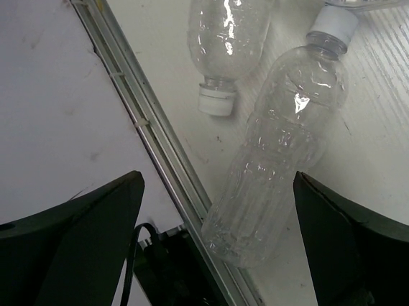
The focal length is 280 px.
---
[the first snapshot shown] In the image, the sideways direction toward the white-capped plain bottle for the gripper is right.
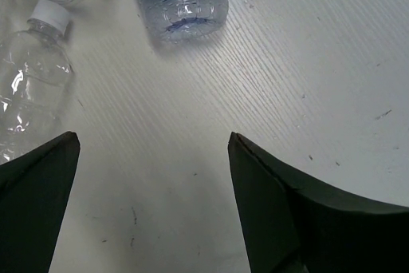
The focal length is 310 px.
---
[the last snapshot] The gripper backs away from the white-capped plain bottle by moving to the right.
